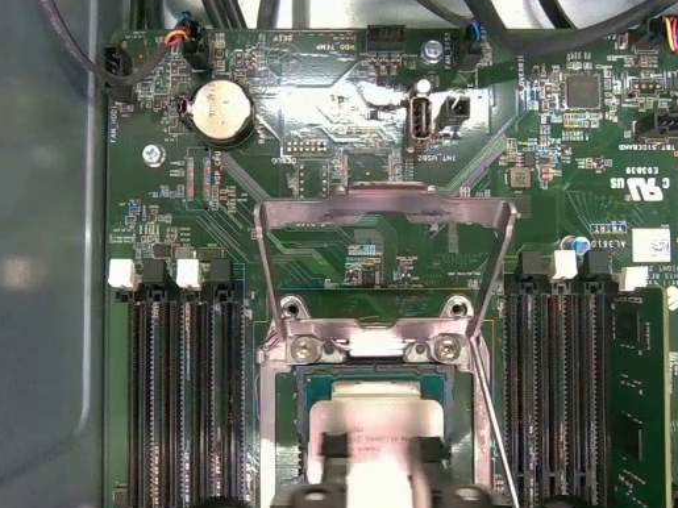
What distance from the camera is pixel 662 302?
0.141 meters

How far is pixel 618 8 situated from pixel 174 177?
175mm

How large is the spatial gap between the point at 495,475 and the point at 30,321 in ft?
0.490

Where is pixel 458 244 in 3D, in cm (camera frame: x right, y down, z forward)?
(4.1, -0.3, 17.6)

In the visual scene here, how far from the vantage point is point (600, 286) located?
163 mm

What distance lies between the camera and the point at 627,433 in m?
0.156

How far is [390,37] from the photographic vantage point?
0.177 meters

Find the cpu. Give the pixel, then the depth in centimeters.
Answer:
(374,423), 16.6 centimeters

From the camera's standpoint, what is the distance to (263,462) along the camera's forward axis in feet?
0.567

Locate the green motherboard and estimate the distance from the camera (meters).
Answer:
(329, 134), 0.179 meters

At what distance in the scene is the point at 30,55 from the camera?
0.143m

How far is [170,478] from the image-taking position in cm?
17.3

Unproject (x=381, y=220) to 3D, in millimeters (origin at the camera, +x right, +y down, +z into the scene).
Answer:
(14, -11, 177)

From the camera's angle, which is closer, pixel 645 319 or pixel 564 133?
pixel 645 319

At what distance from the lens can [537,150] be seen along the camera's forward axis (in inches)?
6.96

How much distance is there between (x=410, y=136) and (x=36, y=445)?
14.6cm

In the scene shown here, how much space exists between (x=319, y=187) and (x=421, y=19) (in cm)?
7.6
